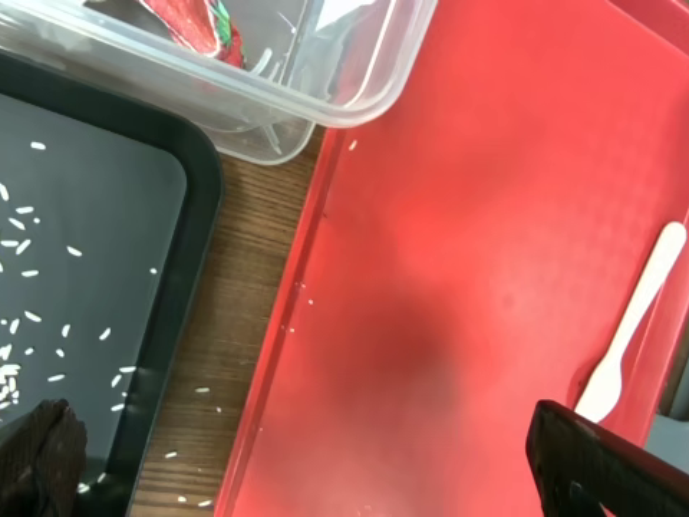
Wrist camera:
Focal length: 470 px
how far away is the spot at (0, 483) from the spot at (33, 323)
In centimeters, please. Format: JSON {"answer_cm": 14.7}
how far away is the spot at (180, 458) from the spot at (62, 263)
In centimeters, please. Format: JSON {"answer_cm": 11.2}
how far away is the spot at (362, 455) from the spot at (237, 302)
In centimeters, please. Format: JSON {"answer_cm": 11.9}
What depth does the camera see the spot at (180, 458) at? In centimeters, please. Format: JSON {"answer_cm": 22.7}
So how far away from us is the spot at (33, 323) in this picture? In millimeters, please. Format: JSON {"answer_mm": 189}
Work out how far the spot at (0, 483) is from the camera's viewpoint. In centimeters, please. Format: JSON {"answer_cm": 6.7}
